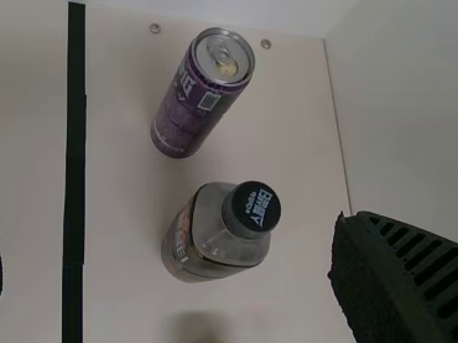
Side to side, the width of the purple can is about 51mm.
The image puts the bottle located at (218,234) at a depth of 360mm.
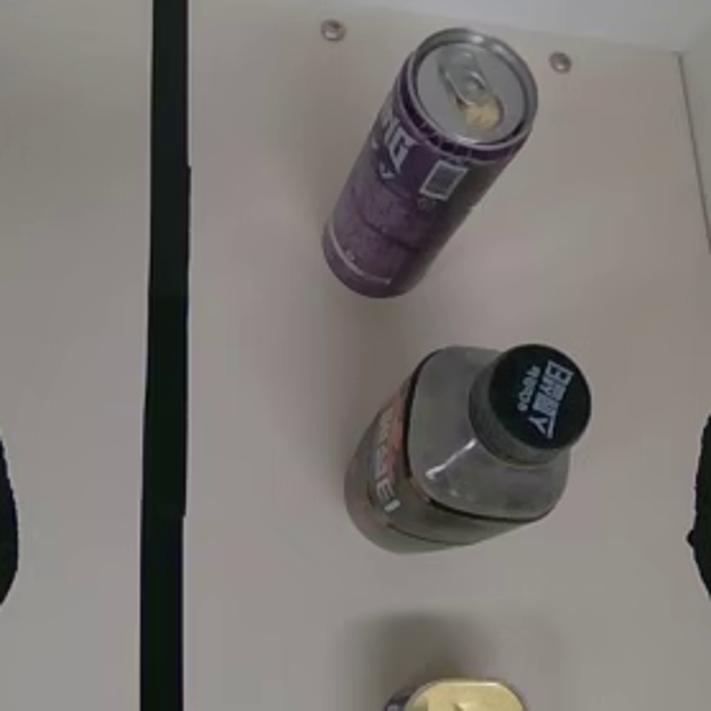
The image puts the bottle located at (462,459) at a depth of 361mm.
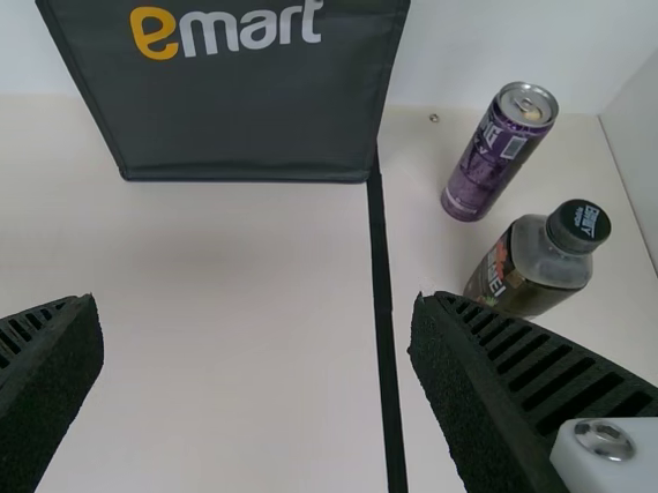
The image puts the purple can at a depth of 395mm.
